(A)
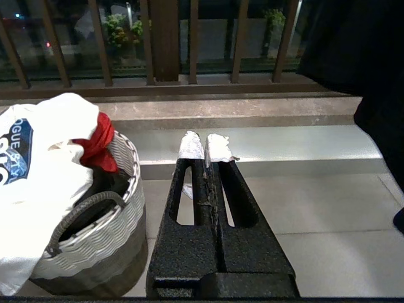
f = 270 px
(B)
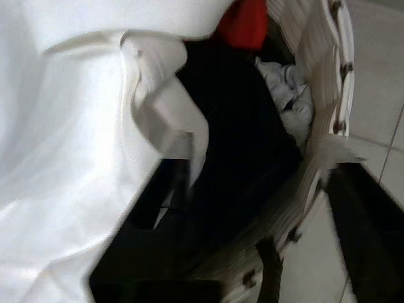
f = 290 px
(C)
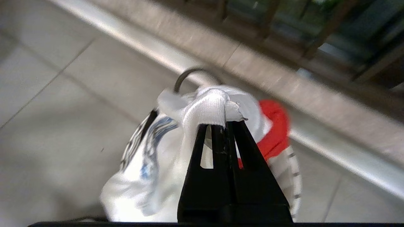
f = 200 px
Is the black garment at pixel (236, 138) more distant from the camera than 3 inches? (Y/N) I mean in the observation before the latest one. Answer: Y.
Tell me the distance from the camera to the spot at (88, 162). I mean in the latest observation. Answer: Its depth is about 30 inches.
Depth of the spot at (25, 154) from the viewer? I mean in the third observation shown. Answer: The spot at (25, 154) sits about 31 inches away.
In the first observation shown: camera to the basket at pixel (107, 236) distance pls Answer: That's 19 inches.
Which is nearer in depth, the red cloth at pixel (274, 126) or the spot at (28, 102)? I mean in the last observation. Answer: I'd say the red cloth at pixel (274, 126).
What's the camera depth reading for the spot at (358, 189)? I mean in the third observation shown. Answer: It's roughly 27 inches from the lens.
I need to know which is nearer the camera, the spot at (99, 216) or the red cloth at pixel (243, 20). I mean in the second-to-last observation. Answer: The spot at (99, 216) is closer.
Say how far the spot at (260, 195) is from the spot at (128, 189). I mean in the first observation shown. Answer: Looks like 20 inches.
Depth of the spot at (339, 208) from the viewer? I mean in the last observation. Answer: Around 26 inches.
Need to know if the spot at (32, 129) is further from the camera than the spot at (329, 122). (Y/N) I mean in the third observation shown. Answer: Y.
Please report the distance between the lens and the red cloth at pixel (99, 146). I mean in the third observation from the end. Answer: I'd say 23 inches.
